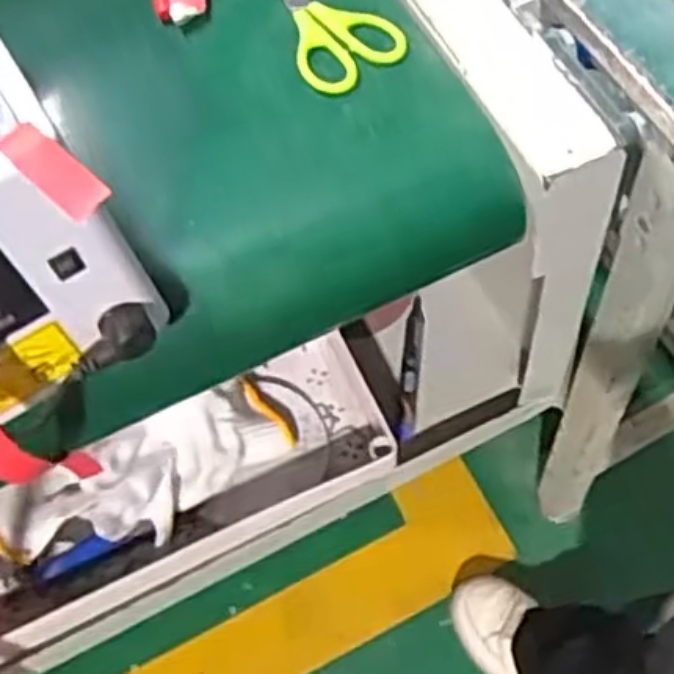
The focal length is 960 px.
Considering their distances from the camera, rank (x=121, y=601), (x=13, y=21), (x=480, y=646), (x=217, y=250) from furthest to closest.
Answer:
(x=480, y=646)
(x=121, y=601)
(x=13, y=21)
(x=217, y=250)

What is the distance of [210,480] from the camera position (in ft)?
2.37

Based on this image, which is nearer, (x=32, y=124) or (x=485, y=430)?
(x=32, y=124)

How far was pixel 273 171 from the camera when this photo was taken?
48.9cm

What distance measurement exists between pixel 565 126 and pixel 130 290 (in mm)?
228

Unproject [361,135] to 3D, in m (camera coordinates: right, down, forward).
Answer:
(0.013, -0.106, 0.494)

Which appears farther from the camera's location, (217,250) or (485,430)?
(485,430)

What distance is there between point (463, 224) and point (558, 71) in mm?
97

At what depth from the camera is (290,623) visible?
1.11m

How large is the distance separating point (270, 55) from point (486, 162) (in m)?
0.13

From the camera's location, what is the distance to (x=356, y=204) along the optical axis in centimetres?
48.4

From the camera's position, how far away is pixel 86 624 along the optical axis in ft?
2.29

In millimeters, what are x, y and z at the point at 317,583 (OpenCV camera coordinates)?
(-20, 276, 1123)

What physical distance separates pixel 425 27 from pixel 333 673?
0.80m

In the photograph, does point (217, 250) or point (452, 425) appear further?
point (452, 425)

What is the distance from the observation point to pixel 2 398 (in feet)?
1.38

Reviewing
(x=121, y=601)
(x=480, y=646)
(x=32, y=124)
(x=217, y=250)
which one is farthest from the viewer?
(x=480, y=646)

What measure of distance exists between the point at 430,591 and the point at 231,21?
77.2 centimetres

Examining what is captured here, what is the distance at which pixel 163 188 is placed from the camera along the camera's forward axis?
483 mm

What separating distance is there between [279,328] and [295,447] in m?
0.29

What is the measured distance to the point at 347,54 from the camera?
50.9cm

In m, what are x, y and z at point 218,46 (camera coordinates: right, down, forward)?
(-0.067, -0.164, 0.529)

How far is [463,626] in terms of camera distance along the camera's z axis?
41.72 inches
